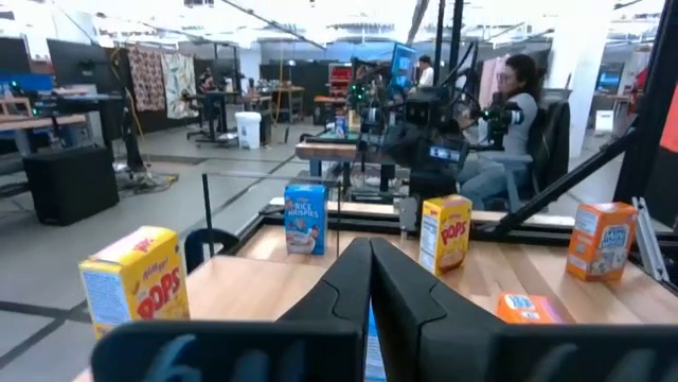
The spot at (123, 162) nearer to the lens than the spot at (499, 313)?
No.

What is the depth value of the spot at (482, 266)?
2.0 feet.

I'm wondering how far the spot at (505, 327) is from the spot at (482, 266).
2.1 feet.

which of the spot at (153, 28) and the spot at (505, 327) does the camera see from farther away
The spot at (153, 28).

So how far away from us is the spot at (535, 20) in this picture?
14.6 feet.

